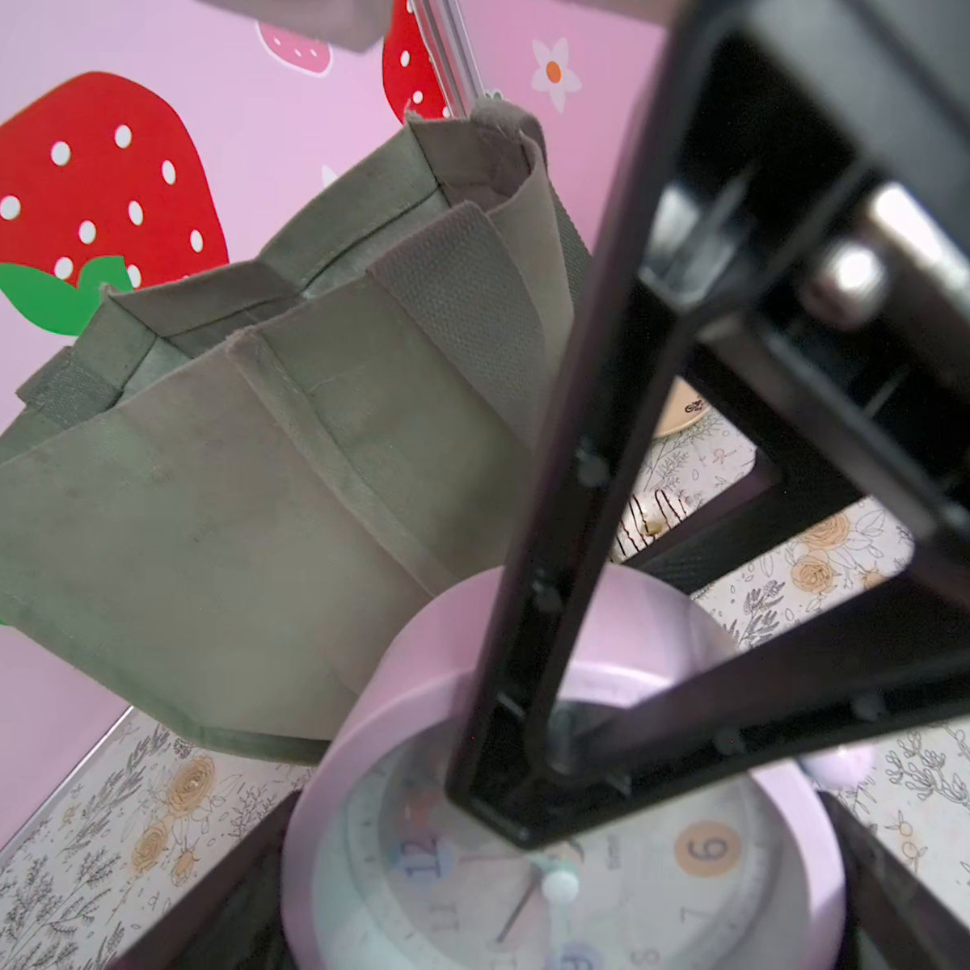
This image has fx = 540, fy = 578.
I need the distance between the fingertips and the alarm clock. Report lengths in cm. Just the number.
2.6
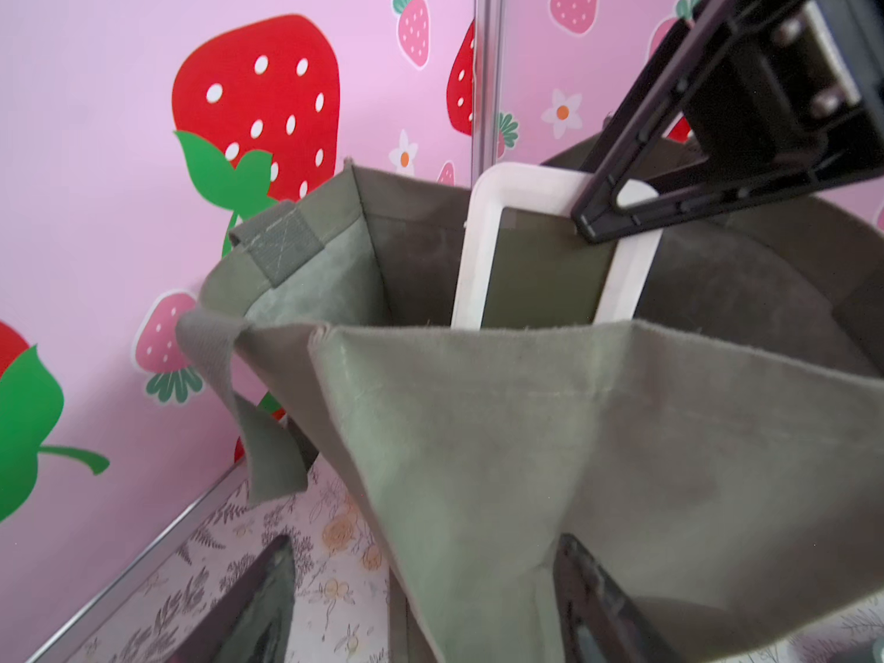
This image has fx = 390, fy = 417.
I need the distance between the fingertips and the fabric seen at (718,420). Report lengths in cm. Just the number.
10.1
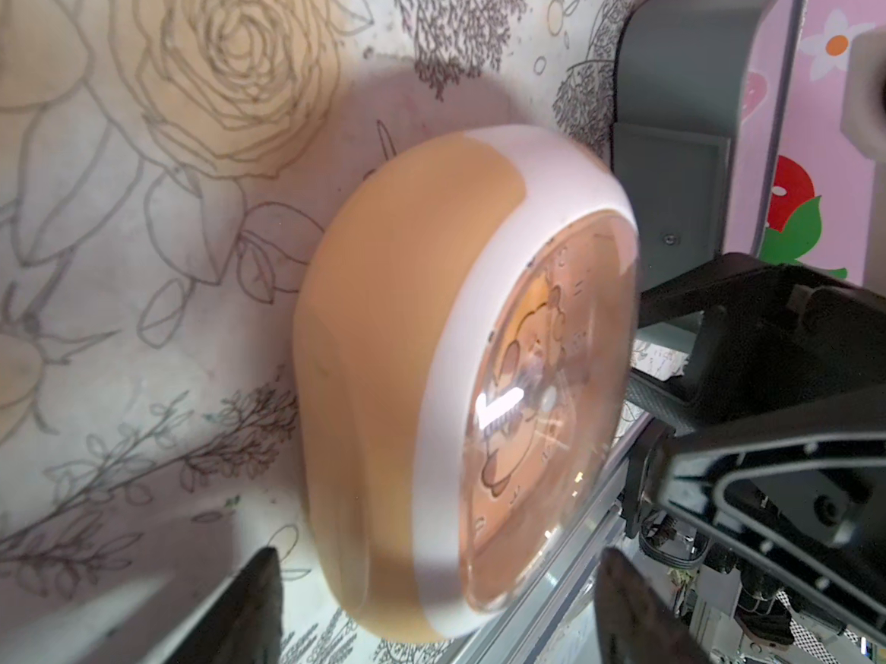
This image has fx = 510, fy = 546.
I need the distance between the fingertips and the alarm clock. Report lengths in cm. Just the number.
5.0
